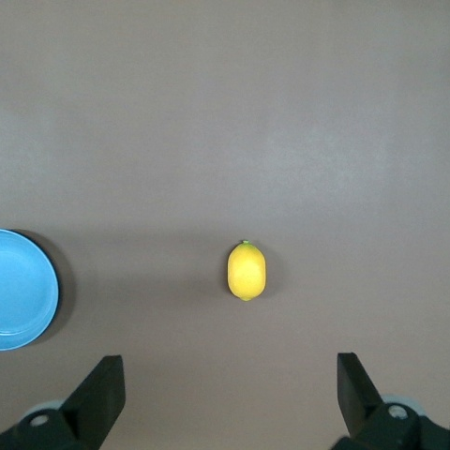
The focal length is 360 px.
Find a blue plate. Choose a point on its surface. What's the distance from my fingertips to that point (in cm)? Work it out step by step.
Where the fingertips would meet: pixel (231, 358), depth ≈ 16.4 cm
Blue plate: pixel (6, 290), depth ≈ 58.6 cm
Ahead = object depth - fingertip depth = 58.6 - 16.4 = 42.2 cm
Right of the fingertips ≈ -39.5 cm
Down from the fingertips ≈ 4.4 cm
Distance = √(ahead² + right² + down²) = √(42.2² + (-39.5)² + 4.4²) = 58.0 cm
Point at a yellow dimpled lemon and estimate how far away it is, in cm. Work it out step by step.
Location: (246, 260)
Edges: (247, 241), (247, 300)
Apparent size = 300 - 241 = 59 px
True size ≈ 9.0 cm
Depth = focal length · true size / apparent size = 360 · 9.0 / 59 = 54.9 cm
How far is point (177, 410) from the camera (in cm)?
61.9
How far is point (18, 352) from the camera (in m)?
0.60
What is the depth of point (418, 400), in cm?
62.5
